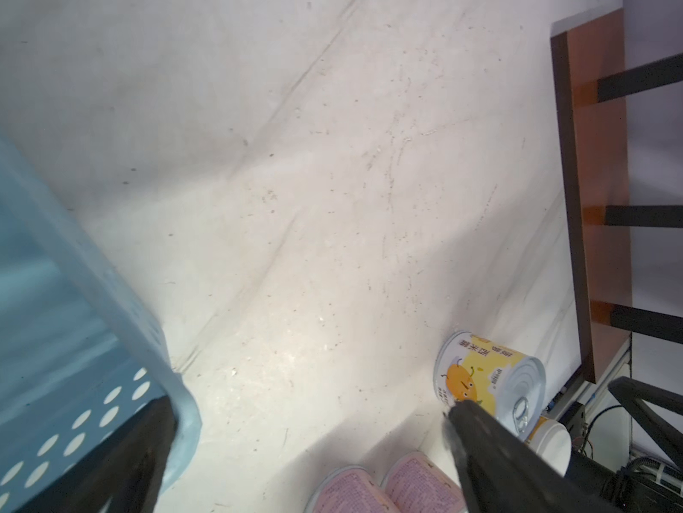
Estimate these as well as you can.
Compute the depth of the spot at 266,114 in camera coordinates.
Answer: Maybe 7.0 in.
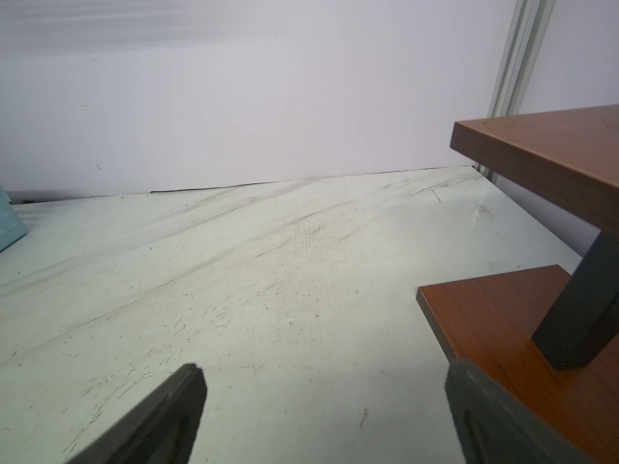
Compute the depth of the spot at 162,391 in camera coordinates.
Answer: Maybe 3.2 in.
